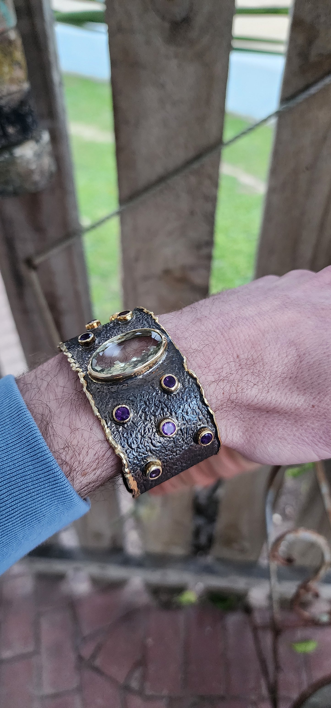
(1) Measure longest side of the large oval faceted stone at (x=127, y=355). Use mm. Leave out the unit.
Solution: 28
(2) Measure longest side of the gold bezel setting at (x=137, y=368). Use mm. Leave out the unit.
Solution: 28
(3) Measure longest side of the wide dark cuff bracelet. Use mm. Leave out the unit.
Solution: 57
